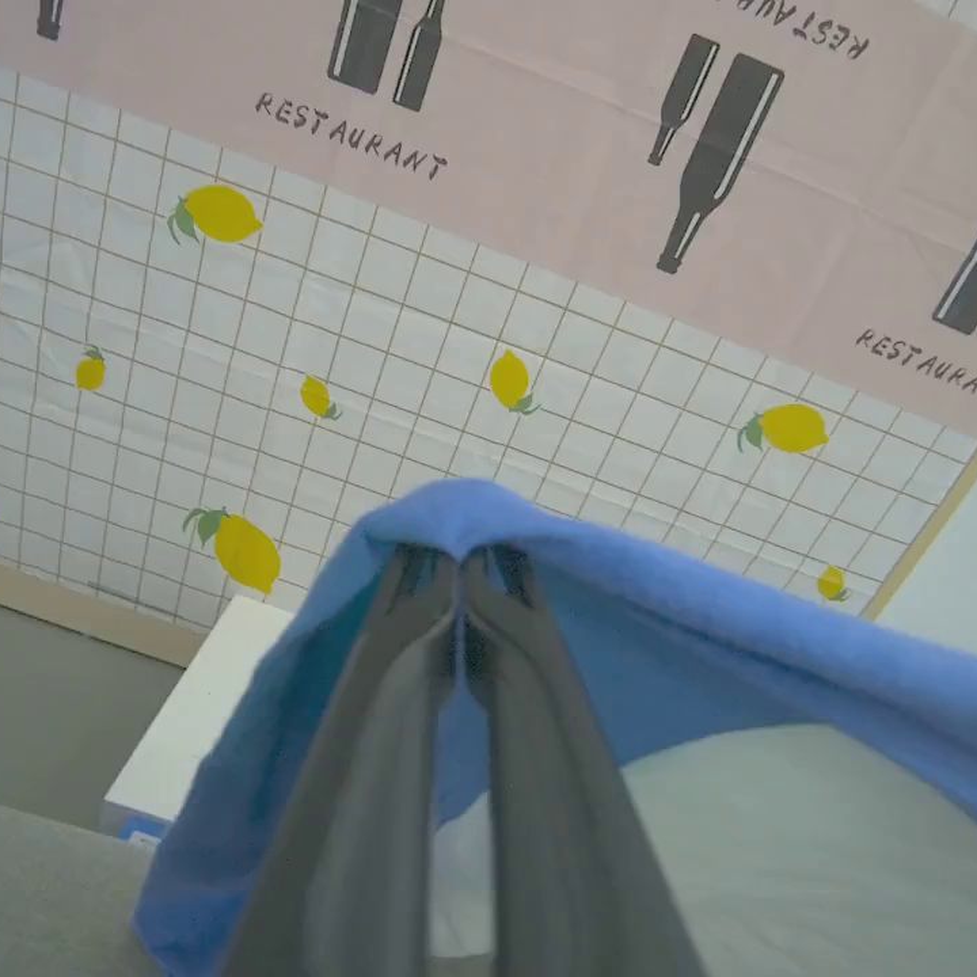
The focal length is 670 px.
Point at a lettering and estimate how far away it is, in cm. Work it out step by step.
Pixel: (303, 117)
Edge pixels: (257, 100), (441, 169)
Size in pixels = sqrt((441 - 257)**2 + (169 - 100)**2) = 197 px
True size ~ 17.5 cm
Distance from the camera = focal length * true size / size in pixels = 670 * 17.5 / 197 = 59.5 cm
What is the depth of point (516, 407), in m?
0.684
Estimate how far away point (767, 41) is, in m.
0.547
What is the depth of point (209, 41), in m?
0.575
